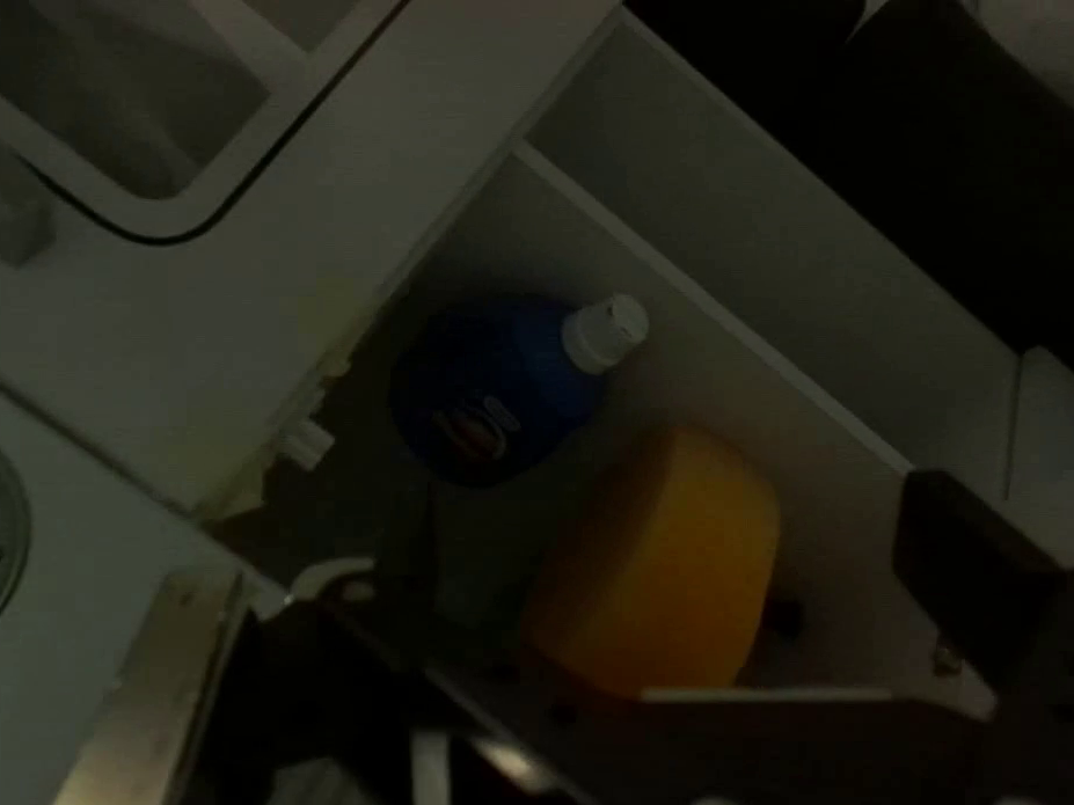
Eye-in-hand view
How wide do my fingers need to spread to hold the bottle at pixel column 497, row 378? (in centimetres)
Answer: roughly 6.6 centimeters
